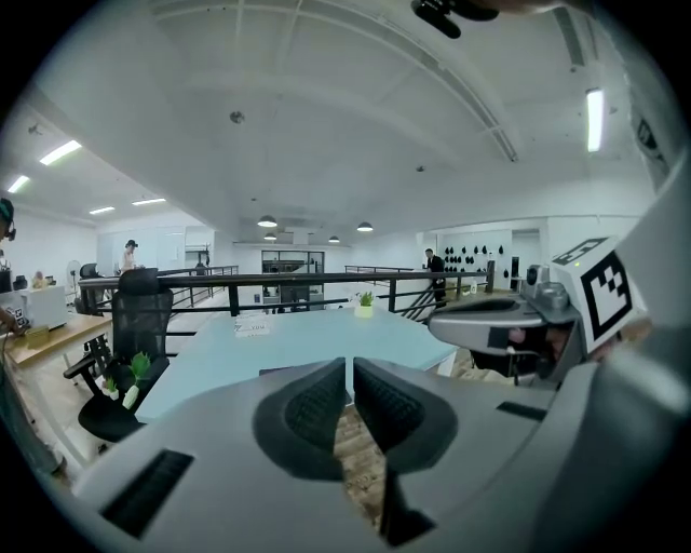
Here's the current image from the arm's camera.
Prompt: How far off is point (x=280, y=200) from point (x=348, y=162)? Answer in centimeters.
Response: My estimate is 249.1 cm.

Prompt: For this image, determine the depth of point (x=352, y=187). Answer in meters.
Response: The camera is 4.137 m from point (x=352, y=187).

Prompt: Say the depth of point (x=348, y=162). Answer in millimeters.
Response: I'd say 3163 mm.

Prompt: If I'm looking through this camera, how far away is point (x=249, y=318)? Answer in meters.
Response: 0.795 m, roughly.

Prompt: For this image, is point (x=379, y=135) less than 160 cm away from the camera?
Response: No.

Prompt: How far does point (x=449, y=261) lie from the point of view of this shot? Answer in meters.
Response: About 5.211 m from the camera.

